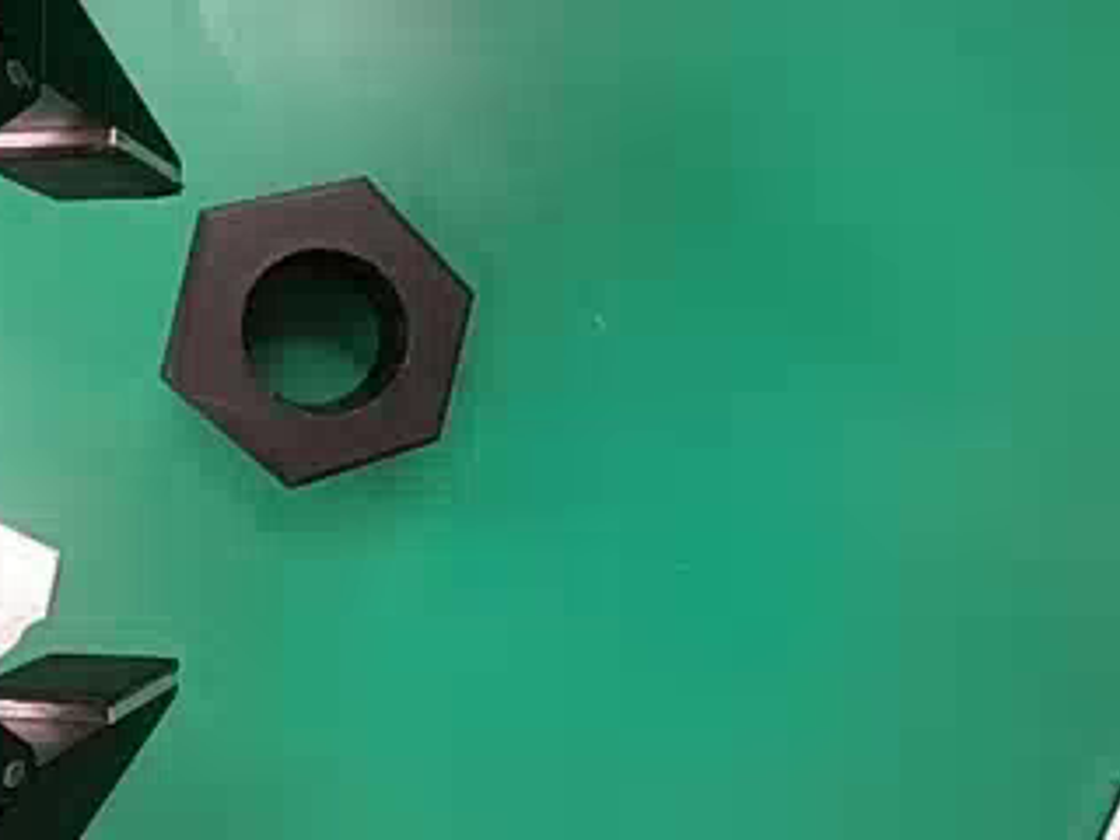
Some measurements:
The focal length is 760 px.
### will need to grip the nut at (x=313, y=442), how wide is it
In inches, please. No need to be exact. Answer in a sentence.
The true width of the nut at (x=313, y=442) is 3 inches.

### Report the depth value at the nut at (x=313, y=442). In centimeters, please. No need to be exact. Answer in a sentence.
Measured from the camera, the nut at (x=313, y=442) is 24 centimeters away.

